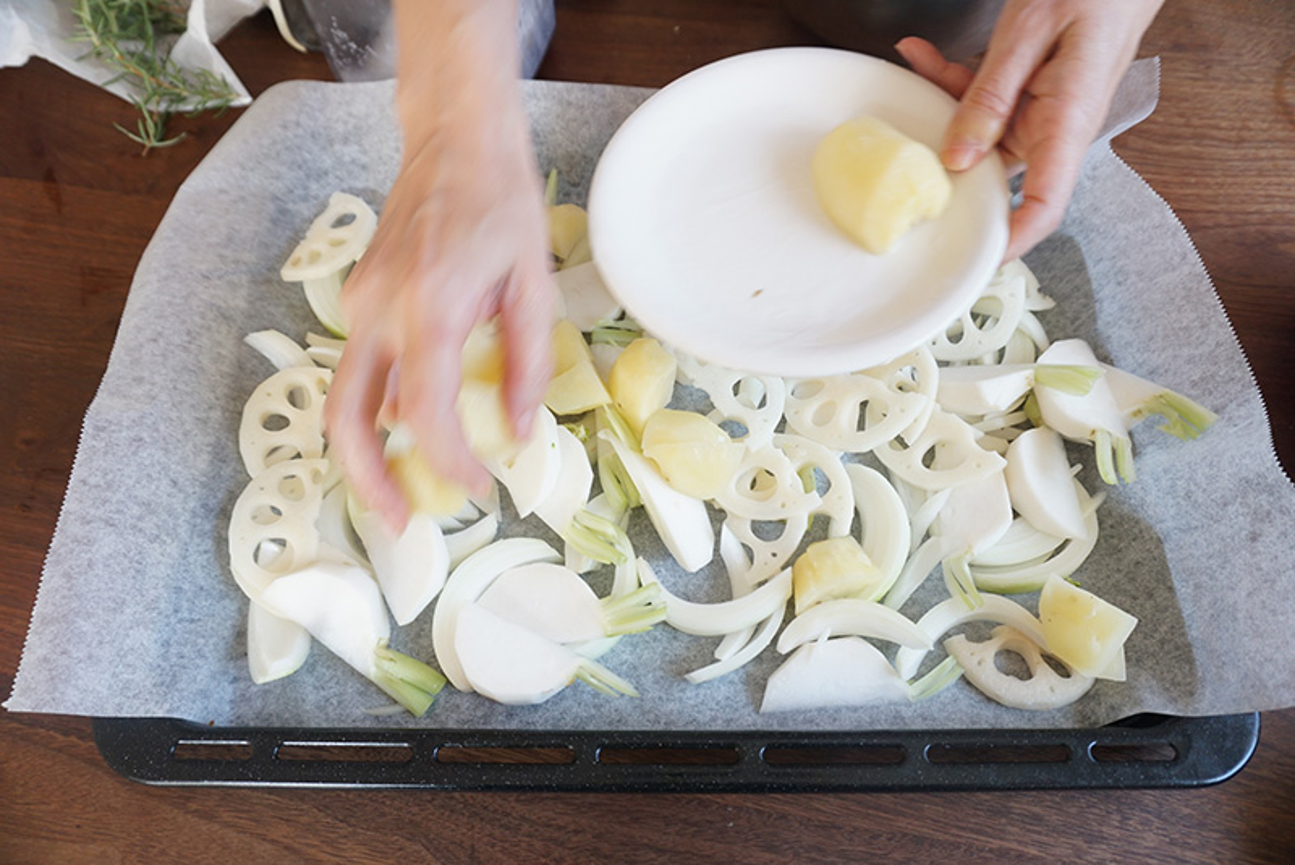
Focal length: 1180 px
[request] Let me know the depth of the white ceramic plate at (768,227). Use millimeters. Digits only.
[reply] 414
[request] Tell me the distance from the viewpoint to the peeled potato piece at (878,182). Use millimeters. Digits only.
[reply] 388
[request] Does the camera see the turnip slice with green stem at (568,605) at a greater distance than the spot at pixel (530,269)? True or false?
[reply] True.
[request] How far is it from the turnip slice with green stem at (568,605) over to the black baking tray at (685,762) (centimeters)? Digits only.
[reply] 6.9
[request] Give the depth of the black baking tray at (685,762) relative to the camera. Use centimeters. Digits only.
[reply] 39.7
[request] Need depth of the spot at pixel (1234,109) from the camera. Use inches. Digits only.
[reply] 20.4
